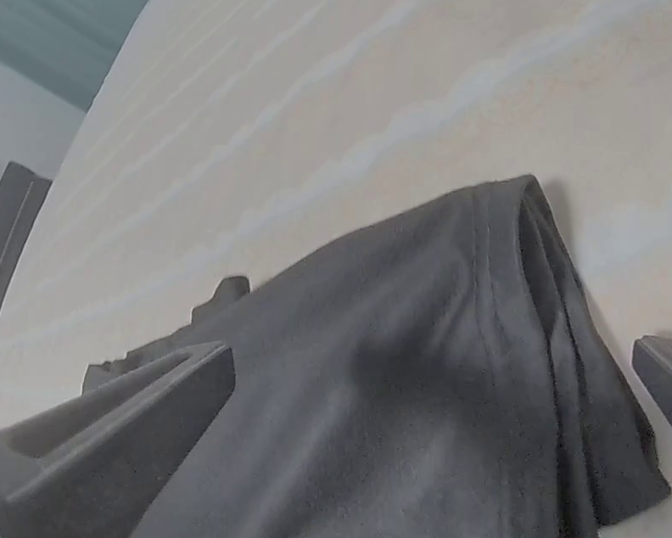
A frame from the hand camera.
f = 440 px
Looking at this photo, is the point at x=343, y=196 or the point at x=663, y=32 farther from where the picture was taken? the point at x=343, y=196
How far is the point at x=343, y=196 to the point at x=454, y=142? 0.056 metres
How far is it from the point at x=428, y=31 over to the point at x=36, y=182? 2.597 metres
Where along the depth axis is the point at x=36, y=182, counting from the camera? 2.164 metres
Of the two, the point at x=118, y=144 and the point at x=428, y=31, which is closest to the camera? the point at x=428, y=31
